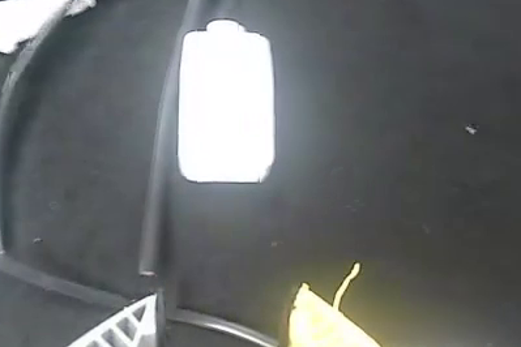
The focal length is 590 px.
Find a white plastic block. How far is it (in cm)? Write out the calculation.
Pixel: (226, 85)
Opposite edges: (179, 101), (273, 101)
Span in the image = 273 - 179 = 94 px
Real span ~ 3.4 cm
Distance = focal length * real span / span in the image = 590 * 3.4 / 94 = 21.3 cm
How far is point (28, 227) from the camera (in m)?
0.212
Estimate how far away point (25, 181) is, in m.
0.216
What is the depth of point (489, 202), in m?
0.224
